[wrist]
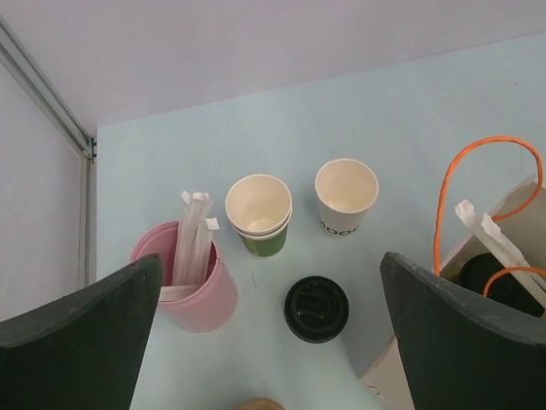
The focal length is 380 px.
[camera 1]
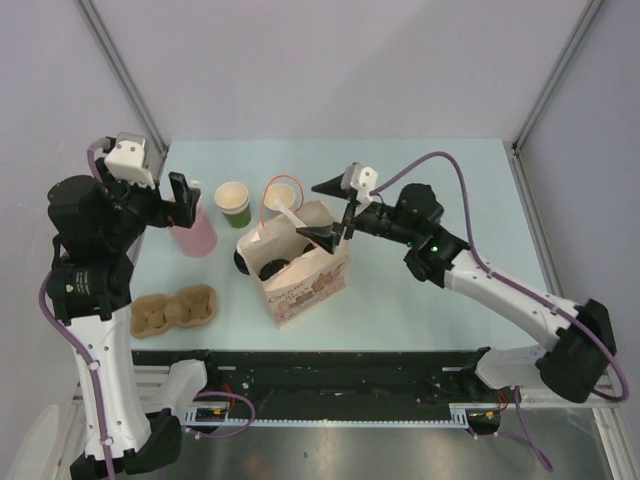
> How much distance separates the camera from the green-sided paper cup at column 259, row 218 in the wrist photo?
60.8 cm
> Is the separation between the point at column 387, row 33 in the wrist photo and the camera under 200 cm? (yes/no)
yes
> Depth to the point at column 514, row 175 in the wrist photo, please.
64.4 cm
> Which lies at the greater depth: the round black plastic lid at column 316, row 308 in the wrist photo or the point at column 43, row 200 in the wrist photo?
the point at column 43, row 200 in the wrist photo
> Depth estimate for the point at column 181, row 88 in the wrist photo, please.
72.5 cm
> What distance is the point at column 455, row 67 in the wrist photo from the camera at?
77.9 cm
